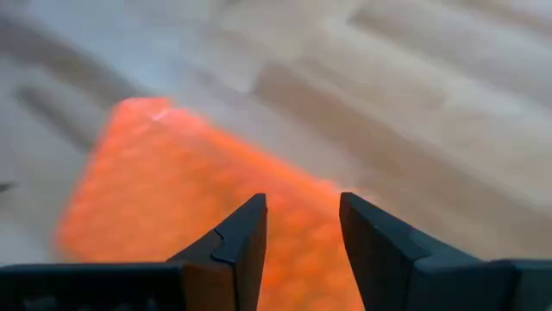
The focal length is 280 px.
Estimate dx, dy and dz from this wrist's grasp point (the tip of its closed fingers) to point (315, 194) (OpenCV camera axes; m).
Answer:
(0.016, 0.010, 0.108)

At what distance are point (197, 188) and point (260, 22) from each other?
0.155 m

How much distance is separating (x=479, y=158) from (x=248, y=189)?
170mm

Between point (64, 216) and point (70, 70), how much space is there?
0.502 ft

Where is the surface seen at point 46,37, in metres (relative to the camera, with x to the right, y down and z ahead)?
(-0.264, -0.134, 0.310)

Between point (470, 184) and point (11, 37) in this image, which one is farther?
point (11, 37)

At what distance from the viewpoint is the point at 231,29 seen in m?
0.252

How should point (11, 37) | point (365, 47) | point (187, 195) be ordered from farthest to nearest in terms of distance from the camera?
point (11, 37)
point (187, 195)
point (365, 47)

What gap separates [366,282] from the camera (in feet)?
0.268

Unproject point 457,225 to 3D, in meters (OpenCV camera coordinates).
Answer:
(0.121, 0.047, 0.190)

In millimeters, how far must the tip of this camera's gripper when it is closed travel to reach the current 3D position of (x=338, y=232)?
112

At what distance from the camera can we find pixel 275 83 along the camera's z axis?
235 mm

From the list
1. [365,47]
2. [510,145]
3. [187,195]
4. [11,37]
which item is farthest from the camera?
[11,37]

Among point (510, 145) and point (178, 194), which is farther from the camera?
point (178, 194)

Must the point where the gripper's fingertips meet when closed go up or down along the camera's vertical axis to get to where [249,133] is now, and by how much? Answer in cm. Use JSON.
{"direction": "up", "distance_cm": 3.8}

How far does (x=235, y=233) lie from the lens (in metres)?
0.071

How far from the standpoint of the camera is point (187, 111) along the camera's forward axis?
0.253m

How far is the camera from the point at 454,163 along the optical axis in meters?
0.195

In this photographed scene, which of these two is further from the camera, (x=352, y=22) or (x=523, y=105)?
(x=352, y=22)

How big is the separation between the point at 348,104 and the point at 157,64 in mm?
185

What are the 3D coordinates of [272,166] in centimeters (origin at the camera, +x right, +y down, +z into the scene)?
(-0.7, 0.7, 22.8)

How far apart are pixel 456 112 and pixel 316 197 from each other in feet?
0.386

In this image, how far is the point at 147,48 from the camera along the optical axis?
0.896ft

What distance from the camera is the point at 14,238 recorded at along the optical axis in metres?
0.289

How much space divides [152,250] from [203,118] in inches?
4.89

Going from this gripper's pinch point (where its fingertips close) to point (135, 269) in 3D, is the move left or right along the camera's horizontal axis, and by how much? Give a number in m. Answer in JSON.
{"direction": "left", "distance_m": 0.029}

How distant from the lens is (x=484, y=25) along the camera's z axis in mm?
200
